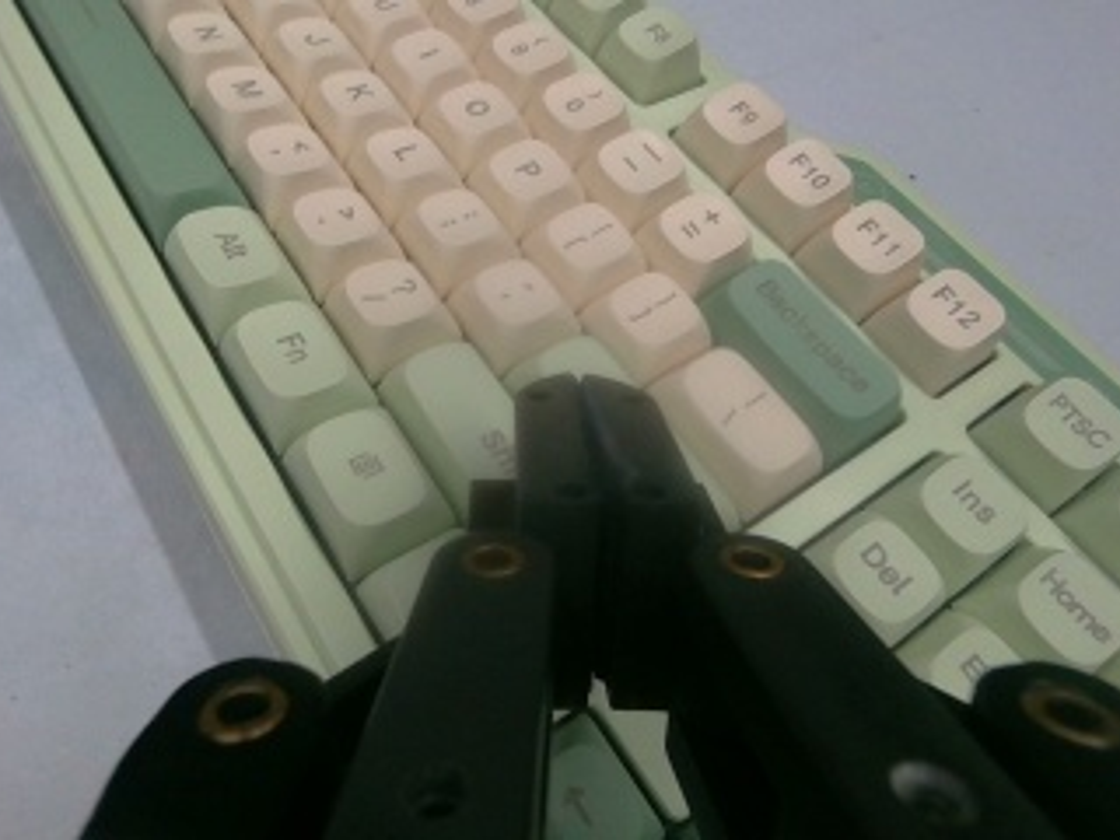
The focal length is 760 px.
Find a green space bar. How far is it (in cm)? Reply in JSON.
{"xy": [176, 180], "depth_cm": 13.2}
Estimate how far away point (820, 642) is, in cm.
6.2
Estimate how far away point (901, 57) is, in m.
0.25
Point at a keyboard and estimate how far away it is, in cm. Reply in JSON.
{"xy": [411, 201], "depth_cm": 13.8}
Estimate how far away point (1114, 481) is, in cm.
12.2
